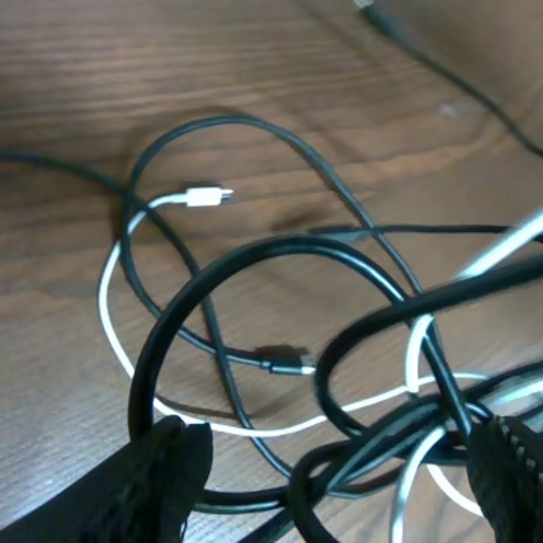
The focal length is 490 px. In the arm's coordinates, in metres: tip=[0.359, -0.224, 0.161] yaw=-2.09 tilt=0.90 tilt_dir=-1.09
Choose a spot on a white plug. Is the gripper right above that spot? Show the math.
White plug: at (205, 196)
Going straight down, the gripper lands at: (135, 419)
Error right in the picture ≈ 0.022 m
Error up in the picture ≈ 0.115 m
Picture right, in the arm's axes = (cos(yaw), sin(yaw)) = (cos(-2.09), sin(-2.09)) = (-0.496, -0.868)
Picture up, in the arm's axes = (-sin(yaw), cos(yaw)) = (0.868, -0.496)
Move = error right × picture right + error up × picture up = 0.022 × (-0.496, -0.868) + 0.115 × (0.868, -0.496) = (0.089, -0.076) m
New position = tip + move = (0.359, -0.224) + (0.089, -0.076) = (0.448, -0.300) m
Length of the move = √(0.089² + (-0.076)²) = 0.117 m
Lined up (within 0.02 m)? 0.117 ≥ 0.02, so no
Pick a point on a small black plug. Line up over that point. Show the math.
Small black plug: at (285, 359)
Going straight down, the gripper lands at: (135, 419)
Error right in the picture ≈ 0.074 m
Error up in the picture ≈ 0.031 m
Picture right, in the arm's axes = (cos(yaw), sin(yaw)) = (cos(-2.09), sin(-2.09)) = (-0.496, -0.868)
Picture up, in the arm's axes = (-sin(yaw), cos(yaw)) = (0.868, -0.496)
Move = error right × picture right + error up × picture up = 0.074 × (-0.496, -0.868) + 0.031 × (0.868, -0.496) = (-0.010, -0.080) m
New position = tip + move = (0.359, -0.224) + (-0.010, -0.080) = (0.349, -0.304) m
Length of the move = √((-0.010)² + (-0.080)²) = 0.081 m
Lined up before moving (within 0.02 m)? 0.081 ≥ 0.02, so no
